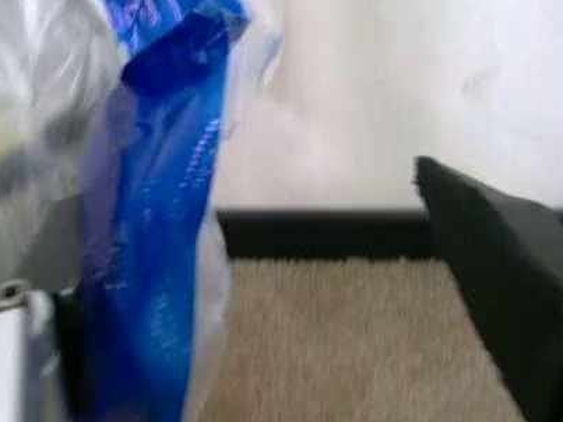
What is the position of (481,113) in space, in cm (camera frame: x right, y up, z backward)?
(17.6, 6.5, -41.8)

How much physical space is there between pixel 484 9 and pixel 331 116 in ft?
0.464

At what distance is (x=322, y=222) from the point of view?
19.33 inches

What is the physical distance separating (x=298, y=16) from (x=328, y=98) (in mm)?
64

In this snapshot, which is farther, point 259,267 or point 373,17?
point 259,267

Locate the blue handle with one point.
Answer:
(157, 193)

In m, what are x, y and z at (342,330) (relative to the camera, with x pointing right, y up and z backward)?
(0.059, -0.087, -0.455)

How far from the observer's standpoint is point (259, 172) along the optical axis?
46.3 centimetres

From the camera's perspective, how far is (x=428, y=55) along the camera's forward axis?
1.312ft

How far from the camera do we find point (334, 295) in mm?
484

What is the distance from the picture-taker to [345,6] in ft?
1.276

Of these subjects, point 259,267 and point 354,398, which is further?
point 259,267

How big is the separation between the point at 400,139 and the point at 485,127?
0.073m

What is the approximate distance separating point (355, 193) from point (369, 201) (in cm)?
1.7

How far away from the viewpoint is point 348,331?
1.486ft

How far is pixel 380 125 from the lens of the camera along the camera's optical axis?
1.408 ft

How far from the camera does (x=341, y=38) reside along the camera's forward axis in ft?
1.313
